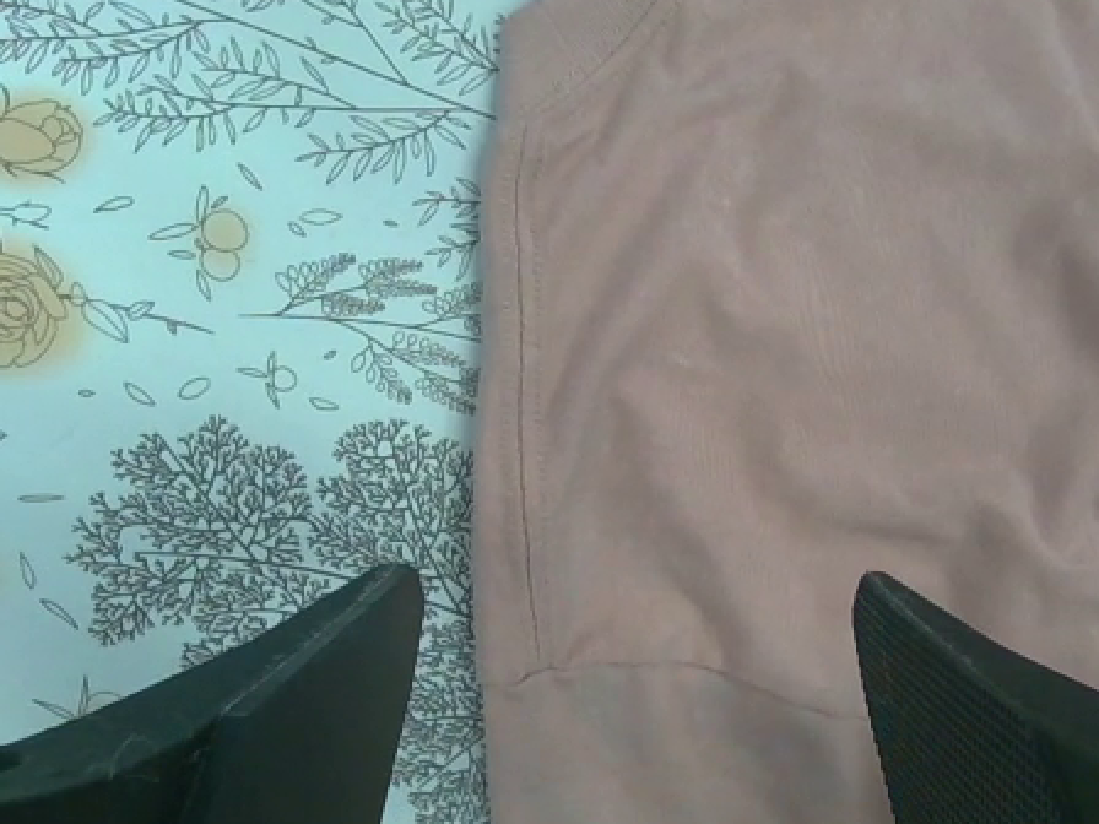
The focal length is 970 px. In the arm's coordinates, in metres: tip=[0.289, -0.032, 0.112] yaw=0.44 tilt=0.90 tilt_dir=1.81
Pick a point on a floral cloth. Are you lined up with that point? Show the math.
Floral cloth: at (180, 114)
Going straight down, the gripper lands at: (540, 548)
Gap right in the picture: about -0.085 m
Gap up in the picture: about 0.102 m
Picture right, in the arm's axes = (cos(yaw), sin(yaw)) = (cos(0.44), sin(0.44)) = (0.905, 0.426)
Picture up, in the arm's axes = (-sin(yaw), cos(yaw)) = (-0.426, 0.905)
Move = gap right * picture right + gap up * picture up = -0.085 * (0.905, 0.426) + 0.102 * (-0.426, 0.905) = (-0.120, 0.056) m
New position = tip + move = (0.289, -0.032) + (-0.120, 0.056) = (0.169, 0.024) m
Distance to move = sqrt((-0.120)^2 + 0.056^2) = 0.132 m
Lined up (within 0.02 m)? 0.132 >= 0.02, so no
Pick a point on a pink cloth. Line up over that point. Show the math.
Pink cloth: at (965, 236)
Going straight down, the gripper lands at: (540, 548)
Gap right in the picture: about 0.116 m
Gap up in the picture: about 0.085 m
Picture right, in the arm's axes = (cos(yaw), sin(yaw)) = (cos(0.44), sin(0.44)) = (0.905, 0.426)
Picture up, in the arm's axes = (-sin(yaw), cos(yaw)) = (-0.426, 0.905)
Move = gap right * picture right + gap up * picture up = 0.116 * (0.905, 0.426) + 0.085 * (-0.426, 0.905) = (0.069, 0.126) m
New position = tip + move = (0.289, -0.032) + (0.069, 0.126) = (0.358, 0.094) m
Distance to move = sqrt(0.069^2 + 0.126^2) = 0.144 m
Lined up before moving (within 0.02 m)? 0.144 >= 0.02, so no
